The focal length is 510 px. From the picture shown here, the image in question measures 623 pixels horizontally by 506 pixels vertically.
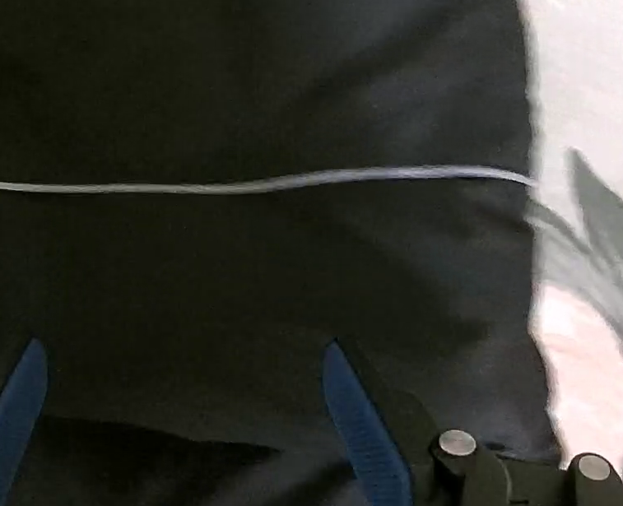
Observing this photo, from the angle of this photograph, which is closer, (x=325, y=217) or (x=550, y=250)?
(x=325, y=217)

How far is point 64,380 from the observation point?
0.143 metres

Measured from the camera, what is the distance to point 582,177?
0.204 m

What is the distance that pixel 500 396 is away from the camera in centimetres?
15.6

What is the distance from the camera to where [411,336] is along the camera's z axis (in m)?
0.155

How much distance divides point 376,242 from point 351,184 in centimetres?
2.0

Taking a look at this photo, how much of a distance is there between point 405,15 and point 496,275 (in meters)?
0.100

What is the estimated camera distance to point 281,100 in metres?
0.166

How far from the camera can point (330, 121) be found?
16.6 centimetres

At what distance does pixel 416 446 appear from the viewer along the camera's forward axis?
3.26 inches

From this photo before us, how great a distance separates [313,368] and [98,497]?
0.082m

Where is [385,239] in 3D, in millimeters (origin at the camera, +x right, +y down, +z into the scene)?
(24, -4, 160)

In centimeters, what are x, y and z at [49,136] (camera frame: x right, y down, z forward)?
(-9.1, -4.1, 15.5)

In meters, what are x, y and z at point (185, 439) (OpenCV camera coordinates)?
(-0.037, 0.060, 0.150)

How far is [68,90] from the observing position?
0.158m

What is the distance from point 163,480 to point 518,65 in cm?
19.3

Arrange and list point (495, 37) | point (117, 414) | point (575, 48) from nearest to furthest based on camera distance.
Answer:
point (117, 414), point (495, 37), point (575, 48)

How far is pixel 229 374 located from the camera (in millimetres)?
150

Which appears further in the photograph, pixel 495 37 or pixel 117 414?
pixel 495 37

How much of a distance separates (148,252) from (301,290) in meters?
0.050

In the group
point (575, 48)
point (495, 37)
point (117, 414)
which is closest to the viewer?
point (117, 414)

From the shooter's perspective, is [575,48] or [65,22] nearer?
[65,22]

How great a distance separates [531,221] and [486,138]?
33 mm
